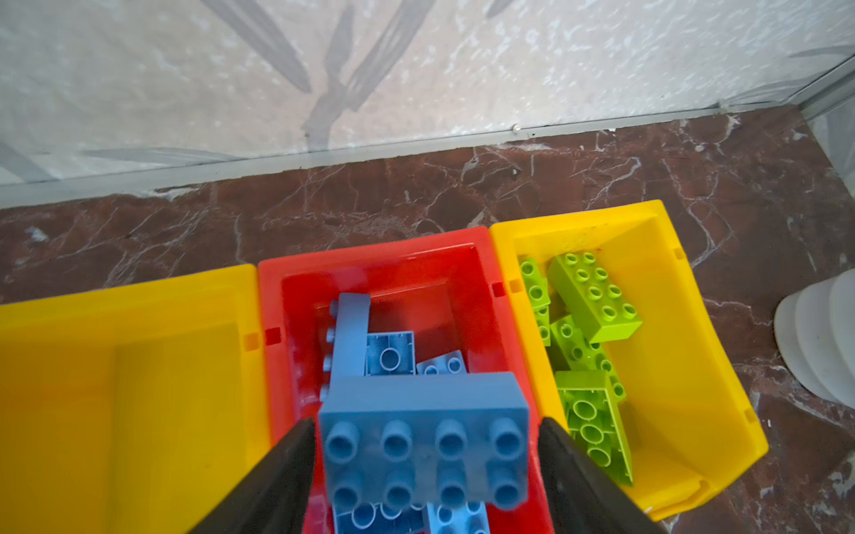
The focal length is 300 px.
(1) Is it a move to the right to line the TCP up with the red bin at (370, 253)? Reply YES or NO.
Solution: NO.
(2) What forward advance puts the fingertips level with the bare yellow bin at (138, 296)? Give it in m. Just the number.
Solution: 0.050
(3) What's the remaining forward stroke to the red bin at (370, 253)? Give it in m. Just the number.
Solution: 0.077
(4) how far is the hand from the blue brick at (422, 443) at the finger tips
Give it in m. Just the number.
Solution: 0.015
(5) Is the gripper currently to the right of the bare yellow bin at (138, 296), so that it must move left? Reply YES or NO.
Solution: YES.
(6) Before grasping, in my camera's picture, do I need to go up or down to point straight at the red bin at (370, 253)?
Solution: up
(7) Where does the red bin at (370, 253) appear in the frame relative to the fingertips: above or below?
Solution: Above.
